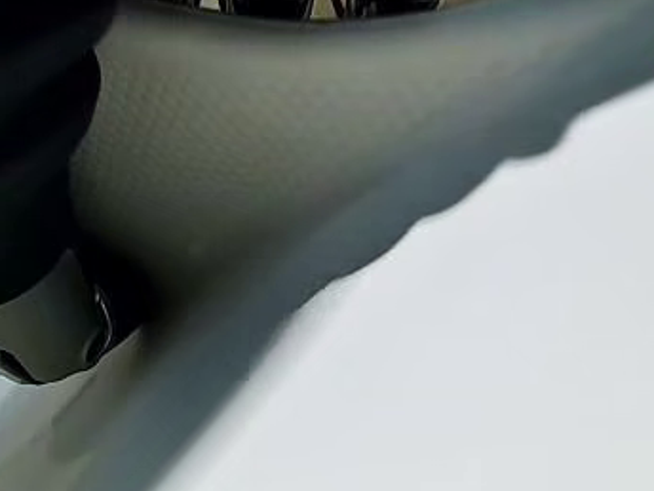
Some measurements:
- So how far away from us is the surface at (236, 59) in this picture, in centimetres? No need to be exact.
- I'd say 9cm.
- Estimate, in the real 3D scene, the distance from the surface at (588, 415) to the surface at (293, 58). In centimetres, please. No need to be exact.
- approx 7cm
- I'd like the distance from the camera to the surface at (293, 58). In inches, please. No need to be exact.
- About 4in.
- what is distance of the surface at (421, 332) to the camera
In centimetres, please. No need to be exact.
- It's roughly 11cm from the lens.
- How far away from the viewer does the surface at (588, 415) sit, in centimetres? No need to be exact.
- Depth: 9cm.
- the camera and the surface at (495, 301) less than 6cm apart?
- Nope.
